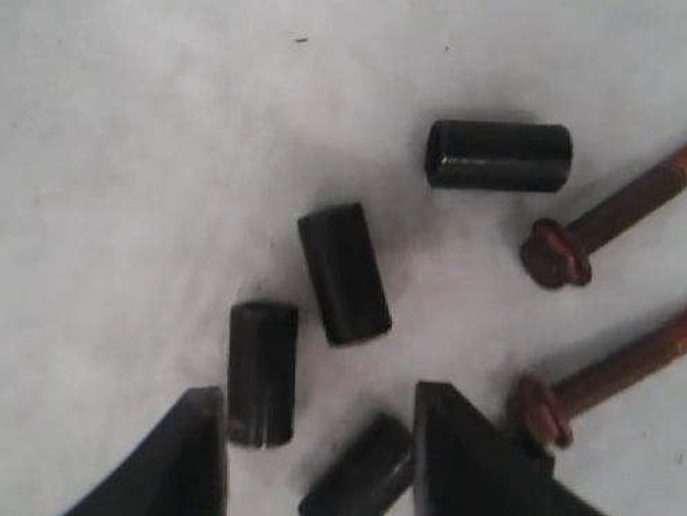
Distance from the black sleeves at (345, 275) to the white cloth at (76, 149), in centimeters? 7.7
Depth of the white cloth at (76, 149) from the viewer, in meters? 0.176
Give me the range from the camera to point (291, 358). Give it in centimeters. 17.6
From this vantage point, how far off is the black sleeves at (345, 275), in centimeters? 17.3
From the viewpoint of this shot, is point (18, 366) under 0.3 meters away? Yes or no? yes
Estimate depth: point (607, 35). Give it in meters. 0.197
